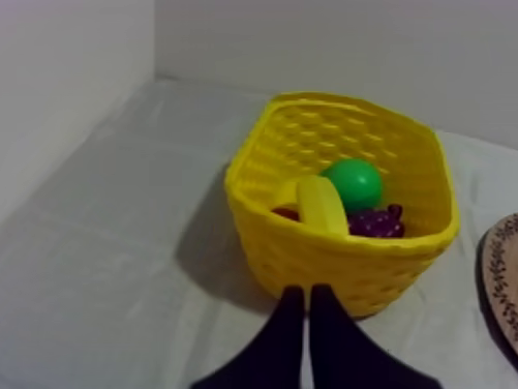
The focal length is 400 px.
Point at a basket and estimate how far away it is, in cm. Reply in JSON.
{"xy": [317, 128], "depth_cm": 45.8}
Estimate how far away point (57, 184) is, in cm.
43.3
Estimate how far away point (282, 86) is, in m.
0.668
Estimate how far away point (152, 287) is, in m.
0.346
